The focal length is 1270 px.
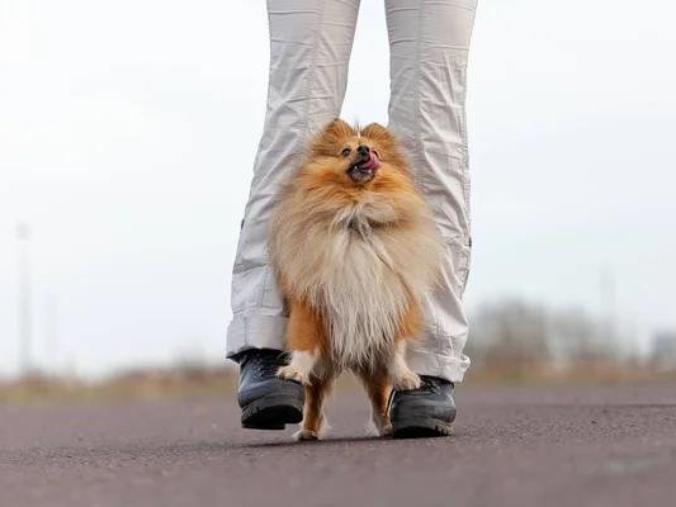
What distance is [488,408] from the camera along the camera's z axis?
9249 mm

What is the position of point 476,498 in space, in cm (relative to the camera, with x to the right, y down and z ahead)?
(31, 56, 288)

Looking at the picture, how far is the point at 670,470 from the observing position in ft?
10.2

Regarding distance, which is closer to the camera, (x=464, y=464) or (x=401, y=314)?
(x=464, y=464)

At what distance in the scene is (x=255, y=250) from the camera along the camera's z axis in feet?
17.6

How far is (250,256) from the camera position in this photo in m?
5.35

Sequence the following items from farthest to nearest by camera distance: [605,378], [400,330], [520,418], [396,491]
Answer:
[605,378]
[520,418]
[400,330]
[396,491]

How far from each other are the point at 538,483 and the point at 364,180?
233 cm

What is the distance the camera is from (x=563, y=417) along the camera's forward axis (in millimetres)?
6498

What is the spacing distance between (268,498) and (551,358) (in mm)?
24686

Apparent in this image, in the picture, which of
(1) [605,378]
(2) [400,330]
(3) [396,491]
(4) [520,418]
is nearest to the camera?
(3) [396,491]

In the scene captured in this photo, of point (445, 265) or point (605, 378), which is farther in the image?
point (605, 378)

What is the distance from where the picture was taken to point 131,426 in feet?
29.0

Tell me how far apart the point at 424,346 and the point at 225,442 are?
110 centimetres

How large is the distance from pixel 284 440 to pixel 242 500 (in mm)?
2569

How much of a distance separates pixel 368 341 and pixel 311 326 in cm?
24

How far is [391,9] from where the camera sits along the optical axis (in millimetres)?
5198

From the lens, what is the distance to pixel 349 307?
5.00 m

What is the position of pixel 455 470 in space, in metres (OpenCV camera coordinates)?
(0.31, 0.57, 3.35)

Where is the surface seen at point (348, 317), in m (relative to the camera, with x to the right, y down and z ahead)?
(0.04, 0.25, 5.00)

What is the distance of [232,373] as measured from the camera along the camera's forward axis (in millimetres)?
26551

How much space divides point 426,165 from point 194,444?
65.9 inches
